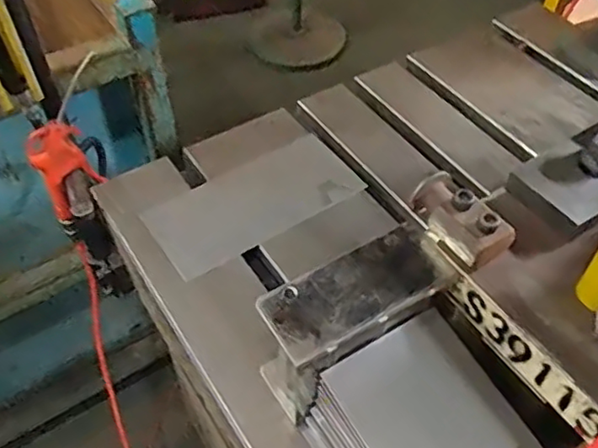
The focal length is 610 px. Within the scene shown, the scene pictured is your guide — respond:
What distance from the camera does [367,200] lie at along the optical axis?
77.3 centimetres

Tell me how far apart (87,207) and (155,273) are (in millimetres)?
139

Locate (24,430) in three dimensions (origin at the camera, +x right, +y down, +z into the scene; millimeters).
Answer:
(-659, 498, 1466)

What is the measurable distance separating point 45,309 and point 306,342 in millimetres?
931

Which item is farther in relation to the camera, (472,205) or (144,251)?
(144,251)

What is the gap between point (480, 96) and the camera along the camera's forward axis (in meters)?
0.943

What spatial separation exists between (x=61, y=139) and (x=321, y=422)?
17.68 inches

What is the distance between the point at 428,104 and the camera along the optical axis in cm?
90.8

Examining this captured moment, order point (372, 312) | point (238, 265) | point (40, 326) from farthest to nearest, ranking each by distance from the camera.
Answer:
point (40, 326) → point (238, 265) → point (372, 312)

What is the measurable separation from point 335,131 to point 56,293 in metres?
0.708

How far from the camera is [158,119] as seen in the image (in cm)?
107.1

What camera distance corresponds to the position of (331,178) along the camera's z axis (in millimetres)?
787

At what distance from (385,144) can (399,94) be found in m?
0.102

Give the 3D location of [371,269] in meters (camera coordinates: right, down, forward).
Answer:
(0.062, 0.039, 0.529)

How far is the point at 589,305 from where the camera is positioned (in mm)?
488

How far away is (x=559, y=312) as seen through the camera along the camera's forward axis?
509 millimetres

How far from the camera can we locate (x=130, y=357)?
158.9 cm

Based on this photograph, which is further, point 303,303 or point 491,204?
point 491,204

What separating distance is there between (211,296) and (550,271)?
36.2cm

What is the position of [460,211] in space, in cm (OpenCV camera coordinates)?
(13.8, -1.0, 52.3)

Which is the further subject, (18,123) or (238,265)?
(18,123)

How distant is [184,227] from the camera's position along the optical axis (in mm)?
727

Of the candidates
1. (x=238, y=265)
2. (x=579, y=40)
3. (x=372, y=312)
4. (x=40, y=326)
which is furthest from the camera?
(x=40, y=326)
